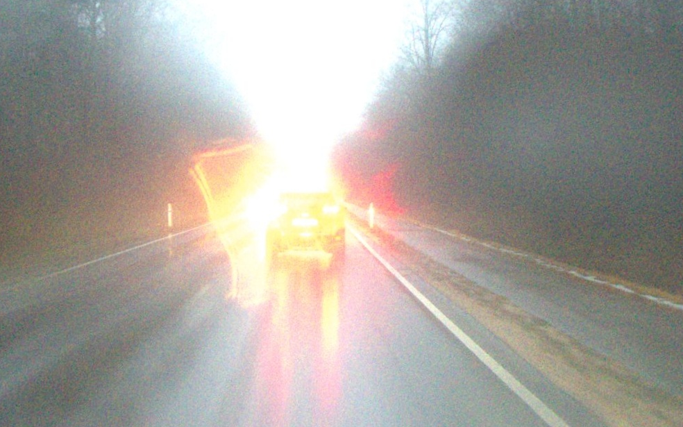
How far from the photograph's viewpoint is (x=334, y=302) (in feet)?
76.8

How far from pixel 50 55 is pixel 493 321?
5641cm

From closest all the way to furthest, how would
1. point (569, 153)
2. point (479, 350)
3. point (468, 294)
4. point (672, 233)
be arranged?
point (479, 350), point (468, 294), point (672, 233), point (569, 153)

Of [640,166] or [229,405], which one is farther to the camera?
[640,166]

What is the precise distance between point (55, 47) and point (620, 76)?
1599 inches

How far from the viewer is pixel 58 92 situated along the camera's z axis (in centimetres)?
6547

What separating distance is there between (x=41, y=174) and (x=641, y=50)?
73.3 feet

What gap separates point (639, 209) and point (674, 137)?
415 centimetres

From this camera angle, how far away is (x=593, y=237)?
37.3 m

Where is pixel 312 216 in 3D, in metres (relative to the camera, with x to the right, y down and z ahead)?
(-0.62, 0.05, 23.38)

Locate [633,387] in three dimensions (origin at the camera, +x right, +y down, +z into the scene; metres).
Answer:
(2.48, 1.40, 9.58)

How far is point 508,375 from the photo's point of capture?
31.5ft

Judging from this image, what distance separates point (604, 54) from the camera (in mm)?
34257

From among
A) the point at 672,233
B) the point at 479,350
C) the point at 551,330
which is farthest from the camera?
the point at 672,233

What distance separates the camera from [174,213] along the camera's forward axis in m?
49.3

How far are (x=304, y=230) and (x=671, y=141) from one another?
36.1 ft

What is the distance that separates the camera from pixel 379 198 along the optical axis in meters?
49.4

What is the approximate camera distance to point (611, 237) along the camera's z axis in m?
34.7

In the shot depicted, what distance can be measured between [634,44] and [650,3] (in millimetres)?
1281

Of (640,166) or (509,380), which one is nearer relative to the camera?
(509,380)

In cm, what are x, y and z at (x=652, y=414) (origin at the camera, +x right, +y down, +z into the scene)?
(225, 139, 816)

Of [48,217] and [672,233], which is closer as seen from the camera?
[672,233]

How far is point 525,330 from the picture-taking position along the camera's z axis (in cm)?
1334
